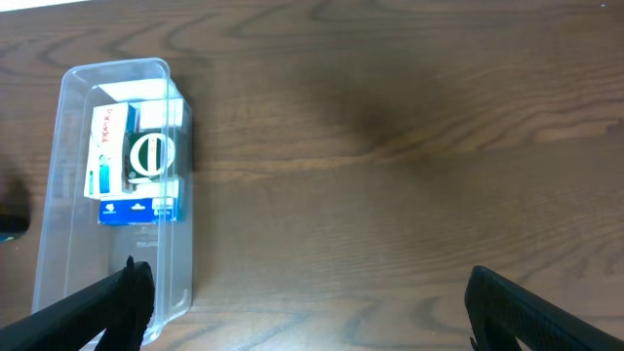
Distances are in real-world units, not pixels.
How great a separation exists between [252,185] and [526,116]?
1.305ft

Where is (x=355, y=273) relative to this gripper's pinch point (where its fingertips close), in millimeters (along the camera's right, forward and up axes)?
(59, 306, -91)

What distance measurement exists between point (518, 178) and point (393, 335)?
0.264 metres

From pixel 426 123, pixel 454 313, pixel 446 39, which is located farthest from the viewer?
pixel 446 39

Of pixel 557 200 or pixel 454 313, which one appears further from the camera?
pixel 557 200

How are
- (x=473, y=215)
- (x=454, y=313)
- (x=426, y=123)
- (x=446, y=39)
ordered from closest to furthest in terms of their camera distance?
(x=454, y=313), (x=473, y=215), (x=426, y=123), (x=446, y=39)

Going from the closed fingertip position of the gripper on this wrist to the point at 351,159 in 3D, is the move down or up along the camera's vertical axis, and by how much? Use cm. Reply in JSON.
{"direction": "up", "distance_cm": 5.5}

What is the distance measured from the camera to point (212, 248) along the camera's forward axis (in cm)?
41.7

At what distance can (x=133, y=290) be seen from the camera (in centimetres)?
8.5

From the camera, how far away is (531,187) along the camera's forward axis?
1.370 feet

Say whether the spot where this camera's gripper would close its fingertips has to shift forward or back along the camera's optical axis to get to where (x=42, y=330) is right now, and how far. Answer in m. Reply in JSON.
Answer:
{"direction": "back", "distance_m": 0.036}

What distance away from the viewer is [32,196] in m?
0.447

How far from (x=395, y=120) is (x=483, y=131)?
0.123 m

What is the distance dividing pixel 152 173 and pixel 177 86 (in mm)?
164

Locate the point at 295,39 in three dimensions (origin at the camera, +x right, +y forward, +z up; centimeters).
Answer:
(-2.1, 49.4, 21.1)

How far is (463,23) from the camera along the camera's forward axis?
488 mm

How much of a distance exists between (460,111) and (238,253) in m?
0.366

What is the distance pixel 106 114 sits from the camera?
405 millimetres

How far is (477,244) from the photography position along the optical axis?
1.320 ft

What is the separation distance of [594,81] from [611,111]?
1.96 inches

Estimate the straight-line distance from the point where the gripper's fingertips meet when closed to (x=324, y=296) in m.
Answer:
0.323

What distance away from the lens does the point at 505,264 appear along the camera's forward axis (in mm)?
395

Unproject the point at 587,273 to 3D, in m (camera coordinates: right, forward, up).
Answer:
(0.344, 0.387, -0.123)

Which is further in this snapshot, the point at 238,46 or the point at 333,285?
the point at 238,46

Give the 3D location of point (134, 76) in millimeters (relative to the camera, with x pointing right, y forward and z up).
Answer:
(-229, 411, 128)

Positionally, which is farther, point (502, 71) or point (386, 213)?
point (502, 71)

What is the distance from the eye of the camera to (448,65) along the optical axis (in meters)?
0.470
